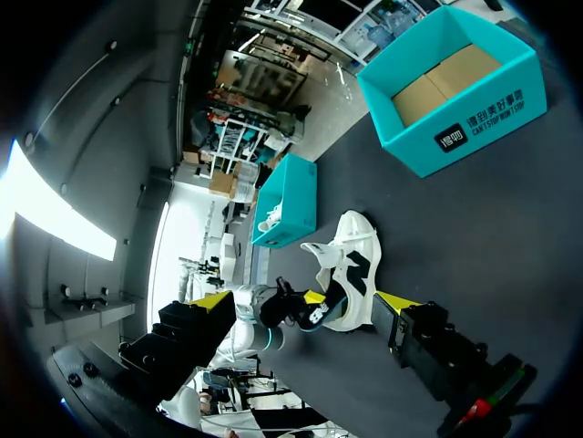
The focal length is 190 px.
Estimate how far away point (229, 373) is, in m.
1.888
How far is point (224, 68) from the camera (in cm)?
353.1
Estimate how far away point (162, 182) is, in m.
4.164
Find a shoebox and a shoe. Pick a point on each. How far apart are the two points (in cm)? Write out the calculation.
Shoebox: at (444, 113), depth ≈ 18.5 cm
Shoe: at (349, 260), depth ≈ 39.3 cm
Difference in the image plane ≈ 25.8 cm
Depth difference = 39.3 − 18.5 = 20.8 cm
Distance = √(difference in the image plane² + depth difference²) = √(25.8² + 20.8²) = 33.1 cm
